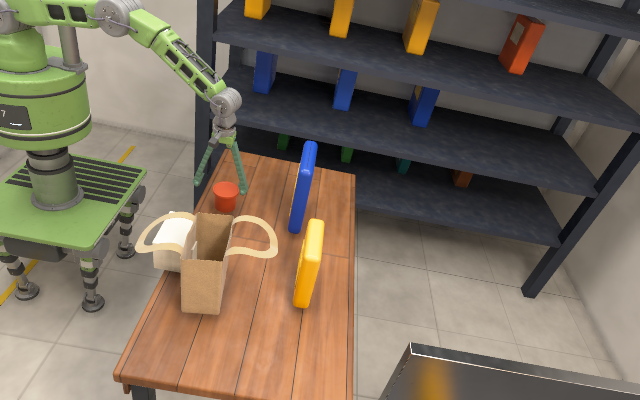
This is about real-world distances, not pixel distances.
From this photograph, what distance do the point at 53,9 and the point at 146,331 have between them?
3.225 ft

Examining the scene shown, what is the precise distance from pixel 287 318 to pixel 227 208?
0.500m

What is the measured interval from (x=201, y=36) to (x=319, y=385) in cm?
149.1

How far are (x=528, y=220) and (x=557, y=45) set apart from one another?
1.013 meters

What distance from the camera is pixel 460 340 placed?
90.38 inches

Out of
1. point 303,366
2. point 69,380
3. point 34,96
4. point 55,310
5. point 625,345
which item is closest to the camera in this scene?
point 303,366

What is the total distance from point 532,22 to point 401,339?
5.621 ft

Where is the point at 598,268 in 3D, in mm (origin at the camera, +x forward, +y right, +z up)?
(2636, 1721, -423)

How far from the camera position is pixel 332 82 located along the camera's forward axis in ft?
8.712

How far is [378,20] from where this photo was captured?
2.420 m

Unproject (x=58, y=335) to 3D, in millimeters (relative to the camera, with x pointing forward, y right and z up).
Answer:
(1891, -1159, -601)

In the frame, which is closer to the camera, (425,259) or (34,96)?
(34,96)

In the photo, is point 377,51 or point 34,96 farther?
point 377,51

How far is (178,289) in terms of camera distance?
4.128ft

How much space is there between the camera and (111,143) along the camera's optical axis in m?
3.101

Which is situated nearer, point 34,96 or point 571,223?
point 34,96

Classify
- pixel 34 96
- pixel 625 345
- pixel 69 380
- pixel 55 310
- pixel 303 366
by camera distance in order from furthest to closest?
pixel 625 345 > pixel 55 310 > pixel 69 380 > pixel 34 96 > pixel 303 366

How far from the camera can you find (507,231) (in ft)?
7.852

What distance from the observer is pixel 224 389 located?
1051 mm

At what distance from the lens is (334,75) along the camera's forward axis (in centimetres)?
262.8

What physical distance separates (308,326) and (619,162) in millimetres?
1799

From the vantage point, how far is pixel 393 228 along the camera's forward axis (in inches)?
116.09

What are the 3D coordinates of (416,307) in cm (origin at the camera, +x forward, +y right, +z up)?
(242.1, 54.8, -61.0)
